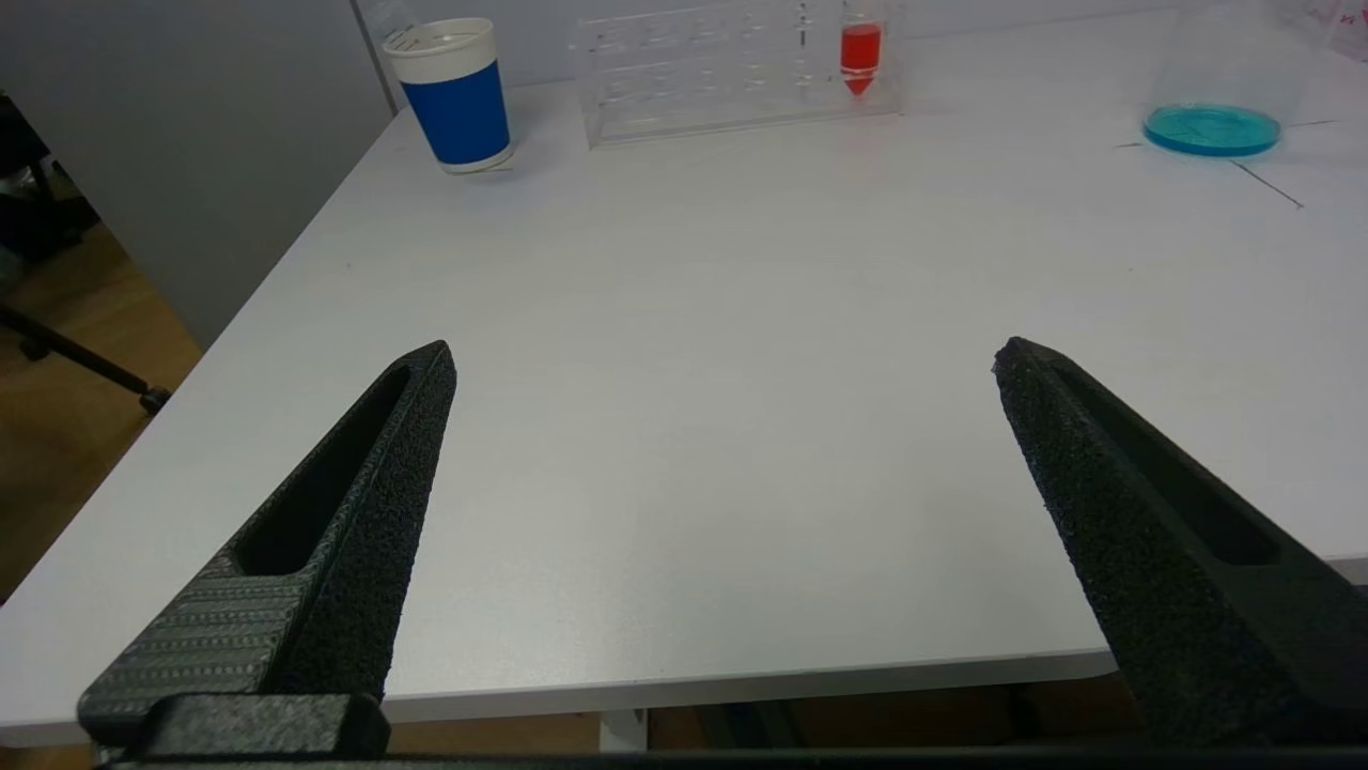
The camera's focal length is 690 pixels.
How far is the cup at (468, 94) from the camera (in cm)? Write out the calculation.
Physical span ≈ 6.6 cm
Endpoints: (411, 103), (501, 89)
Apparent span = √((501 - 411)² + (103 - 89)²) = 91 px
Depth = focal length · physical span / apparent span = 690 · 6.6 / 91 = 50.0 cm
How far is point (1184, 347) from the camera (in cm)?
29.7
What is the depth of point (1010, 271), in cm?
35.2
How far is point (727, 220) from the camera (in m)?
0.425
